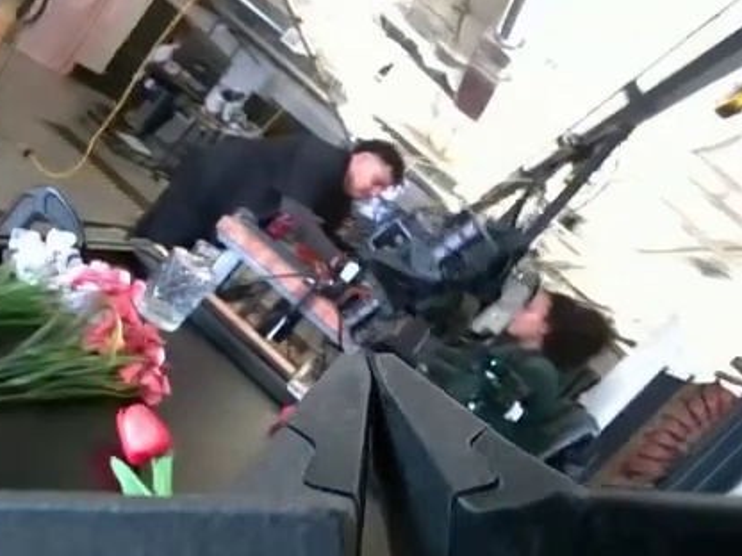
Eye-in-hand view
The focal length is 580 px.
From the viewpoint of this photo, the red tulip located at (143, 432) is 42.8 centimetres away.
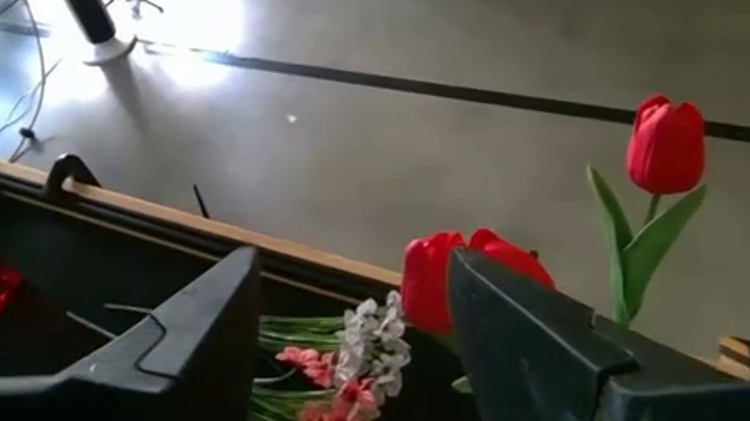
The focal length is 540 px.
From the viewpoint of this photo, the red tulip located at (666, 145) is 24.5 centimetres away.
